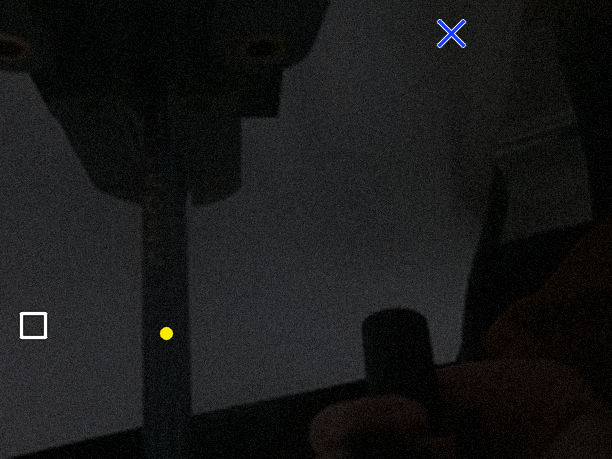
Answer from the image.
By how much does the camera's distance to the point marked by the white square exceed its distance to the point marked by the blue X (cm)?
11.7 centimeters.
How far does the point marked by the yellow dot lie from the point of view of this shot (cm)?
8.2 centimeters.
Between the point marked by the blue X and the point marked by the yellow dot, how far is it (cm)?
21.4 centimeters.
